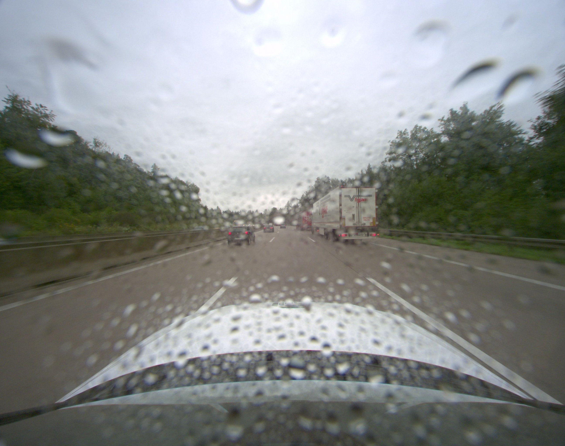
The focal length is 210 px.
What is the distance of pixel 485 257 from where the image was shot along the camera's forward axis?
28.0 ft

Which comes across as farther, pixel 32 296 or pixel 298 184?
pixel 298 184

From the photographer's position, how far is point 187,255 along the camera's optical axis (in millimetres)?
10589

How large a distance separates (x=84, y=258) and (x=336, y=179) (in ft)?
40.7

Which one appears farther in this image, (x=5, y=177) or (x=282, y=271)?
(x=5, y=177)

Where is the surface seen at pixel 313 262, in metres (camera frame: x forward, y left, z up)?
(8.28, -1.06, -1.57)

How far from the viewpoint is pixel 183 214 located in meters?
71.3

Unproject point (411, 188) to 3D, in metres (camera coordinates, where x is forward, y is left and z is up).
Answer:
(27.42, -16.27, 4.25)

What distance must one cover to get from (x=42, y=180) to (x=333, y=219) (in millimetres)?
66871

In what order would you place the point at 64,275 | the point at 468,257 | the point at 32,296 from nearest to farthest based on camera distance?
the point at 32,296
the point at 64,275
the point at 468,257

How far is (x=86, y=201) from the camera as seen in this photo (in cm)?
5105

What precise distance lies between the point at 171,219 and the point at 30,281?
60.3m

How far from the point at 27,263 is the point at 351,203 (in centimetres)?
1364

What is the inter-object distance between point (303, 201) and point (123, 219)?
33060 millimetres

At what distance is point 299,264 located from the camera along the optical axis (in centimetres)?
786

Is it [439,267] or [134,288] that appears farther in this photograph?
[439,267]

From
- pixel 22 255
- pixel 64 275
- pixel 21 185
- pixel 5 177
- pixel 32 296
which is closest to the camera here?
pixel 32 296

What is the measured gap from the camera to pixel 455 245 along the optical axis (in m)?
11.9

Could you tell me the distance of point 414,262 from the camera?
25.7 feet

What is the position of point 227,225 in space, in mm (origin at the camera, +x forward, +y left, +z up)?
(13850, 3897, -233)

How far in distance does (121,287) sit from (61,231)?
115ft

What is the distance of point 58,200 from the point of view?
43.5m

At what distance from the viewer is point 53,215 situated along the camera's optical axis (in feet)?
110
